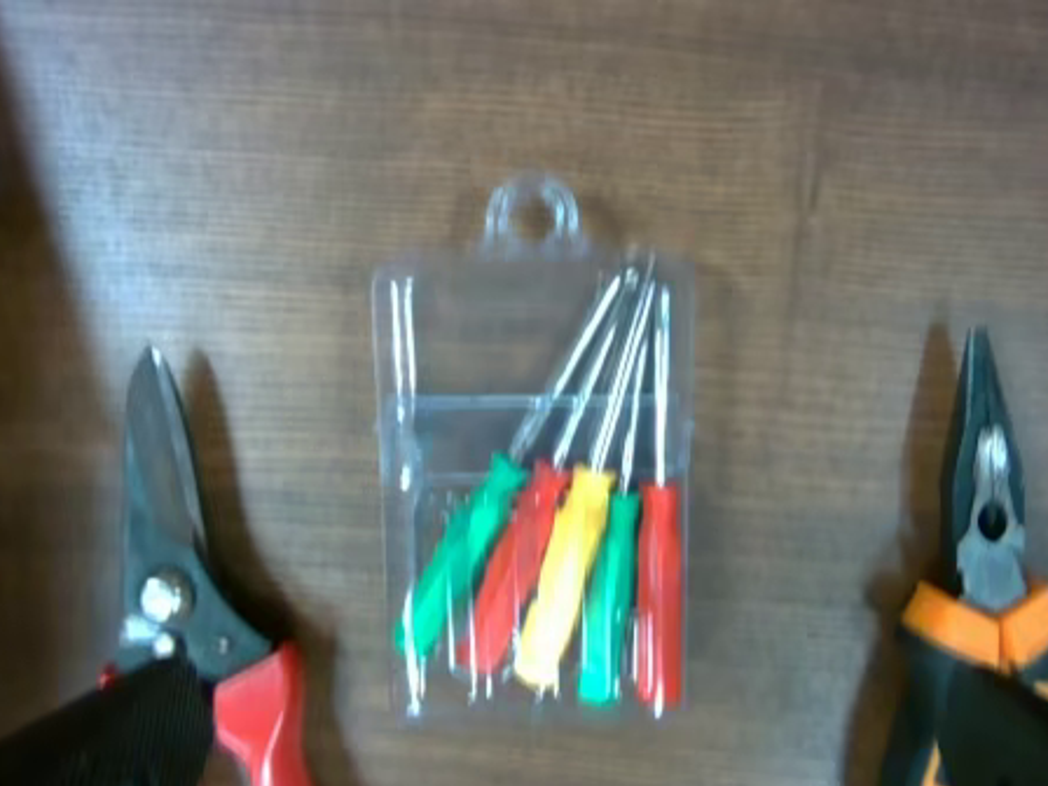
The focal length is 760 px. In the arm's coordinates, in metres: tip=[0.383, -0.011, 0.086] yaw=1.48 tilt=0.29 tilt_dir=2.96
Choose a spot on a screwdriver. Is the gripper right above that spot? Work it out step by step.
Screwdriver: at (585, 511)
Where the gripper would land: (567, 517)
Gap right in the picture: about 0.005 m
Gap up in the picture: about 0.001 m
Picture right, in the arm's axes = (cos(yaw), sin(yaw)) = (cos(1.48), sin(1.48)) = (0.091, 0.996)
Picture up, in the arm's axes = (-sin(yaw), cos(yaw)) = (-0.996, 0.091)
Move = gap right * picture right + gap up * picture up = 0.005 * (0.091, 0.996) + 0.001 * (-0.996, 0.091) = (-0.001, 0.005) m
Goal = tip + move = (0.383, -0.011) + (-0.001, 0.005) = (0.382, -0.006) m
Length of the move = sqrt((-0.001)^2 + 0.005^2) = 0.005 m
Lined up (within 0.02 m)? 0.005 < 0.02, so yes
